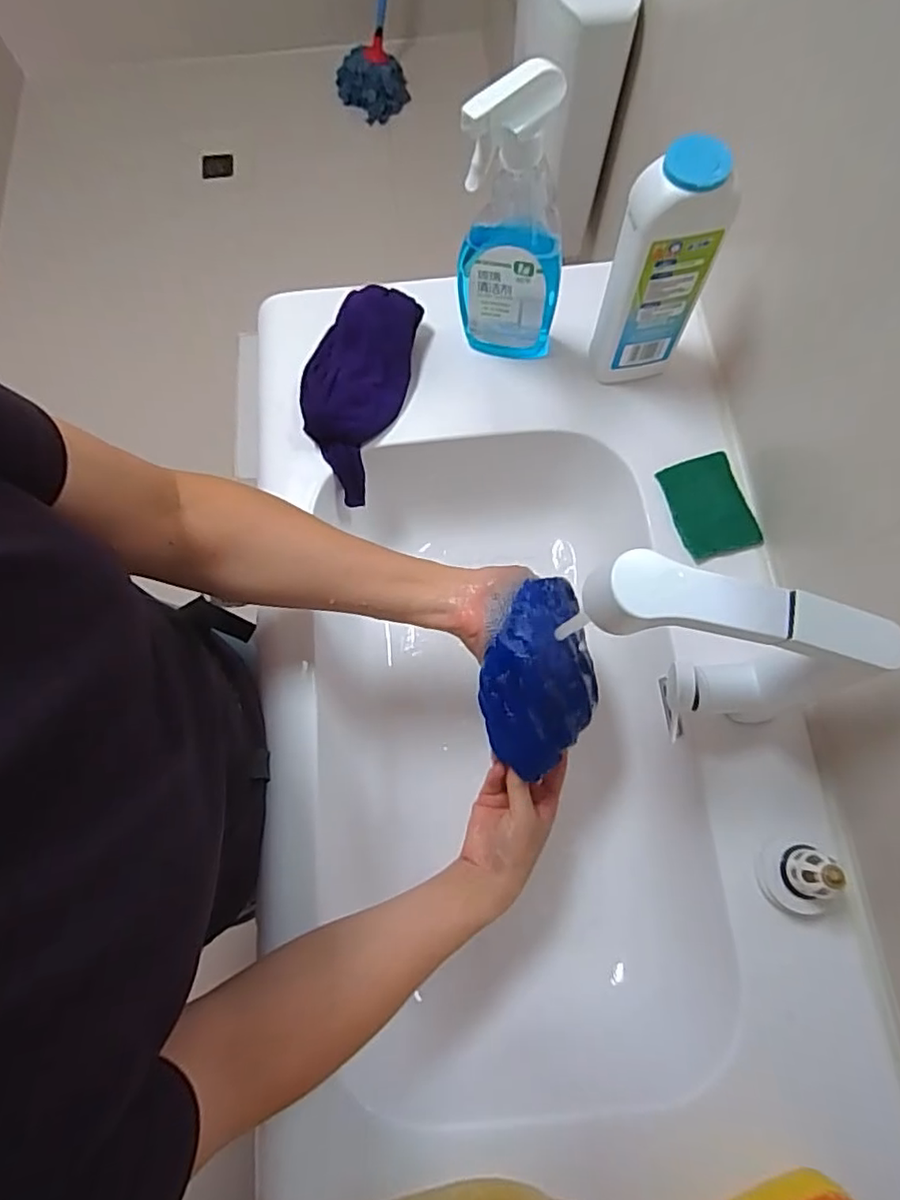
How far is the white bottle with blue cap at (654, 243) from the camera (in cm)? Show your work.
Edges: (701, 133), (616, 383)
True size ~ 23.4 cm
Size in the image = sqrt((701 - 616)**2 + (383 - 133)**2) = 264 px
Focal length ~ 620 px
Distance from the camera = focal length * true size / size in the image = 620 * 23.4 / 264 = 55.0 cm
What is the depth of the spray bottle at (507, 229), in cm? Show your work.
Edges: (514, 67), (508, 359)
True size ~ 25.5 cm
Size in the image = sqrt((514 - 508)**2 + (359 - 67)**2) = 292 px
Distance from the camera = focal length * true size / size in the image = 620 * 25.5 / 292 = 54.1 cm
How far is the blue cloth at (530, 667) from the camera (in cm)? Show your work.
Edges: (513, 592), (554, 767)
True size ~ 15.1 cm
Size in the image = sqrt((554 - 513)**2 + (767 - 592)**2) = 180 px
Distance from the camera = focal length * true size / size in the image = 620 * 15.1 / 180 = 52.0 cm
